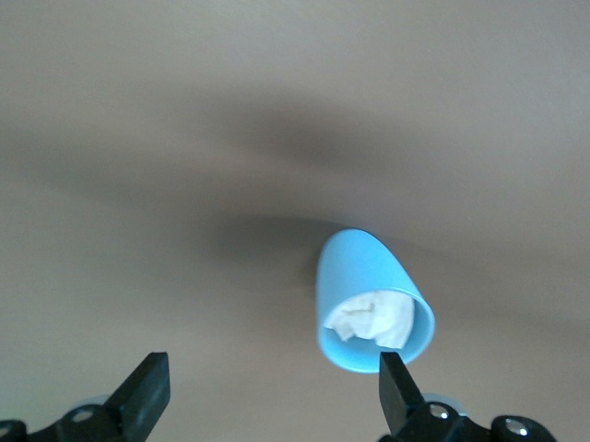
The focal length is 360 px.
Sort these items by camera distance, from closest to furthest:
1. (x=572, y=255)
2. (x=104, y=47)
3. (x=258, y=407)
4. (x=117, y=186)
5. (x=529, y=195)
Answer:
1. (x=104, y=47)
2. (x=117, y=186)
3. (x=529, y=195)
4. (x=572, y=255)
5. (x=258, y=407)

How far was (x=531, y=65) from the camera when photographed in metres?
0.27

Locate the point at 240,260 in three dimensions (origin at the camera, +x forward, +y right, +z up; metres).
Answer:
(0.336, -0.054, -0.033)

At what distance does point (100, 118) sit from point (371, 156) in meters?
0.22

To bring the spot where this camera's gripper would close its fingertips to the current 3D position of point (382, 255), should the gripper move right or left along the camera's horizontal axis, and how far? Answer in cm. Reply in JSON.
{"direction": "right", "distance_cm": 7.6}

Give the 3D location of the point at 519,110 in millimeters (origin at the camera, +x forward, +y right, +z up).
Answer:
(284, 178, 92)

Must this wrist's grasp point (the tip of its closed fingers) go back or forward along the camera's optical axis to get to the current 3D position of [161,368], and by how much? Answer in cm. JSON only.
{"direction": "back", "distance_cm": 2.1}

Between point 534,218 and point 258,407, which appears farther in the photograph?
point 258,407

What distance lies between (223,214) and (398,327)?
0.565 ft

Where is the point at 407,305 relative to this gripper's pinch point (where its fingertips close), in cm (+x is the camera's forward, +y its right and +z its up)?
(10.3, 9.3, 0.2)

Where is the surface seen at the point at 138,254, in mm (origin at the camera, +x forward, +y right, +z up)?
(328, -147, -27)

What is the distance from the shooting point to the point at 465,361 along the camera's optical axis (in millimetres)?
414

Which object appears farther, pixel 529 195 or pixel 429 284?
pixel 429 284

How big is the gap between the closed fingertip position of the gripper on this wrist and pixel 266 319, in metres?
0.21

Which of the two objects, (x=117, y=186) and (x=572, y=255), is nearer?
(x=117, y=186)

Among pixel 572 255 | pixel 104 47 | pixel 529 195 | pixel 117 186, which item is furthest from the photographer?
pixel 572 255

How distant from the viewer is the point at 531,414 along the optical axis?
0.47 metres

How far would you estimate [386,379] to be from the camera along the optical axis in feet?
0.45

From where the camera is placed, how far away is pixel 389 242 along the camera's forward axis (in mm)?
336

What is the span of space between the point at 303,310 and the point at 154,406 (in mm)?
242

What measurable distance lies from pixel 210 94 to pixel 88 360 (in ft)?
1.04

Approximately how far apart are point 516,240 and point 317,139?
218 mm

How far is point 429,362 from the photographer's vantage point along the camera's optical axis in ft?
1.35

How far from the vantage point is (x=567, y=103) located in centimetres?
28.3

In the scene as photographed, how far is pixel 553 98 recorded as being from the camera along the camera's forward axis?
0.28 m

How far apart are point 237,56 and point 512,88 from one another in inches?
8.36

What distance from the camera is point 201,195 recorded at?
305 millimetres
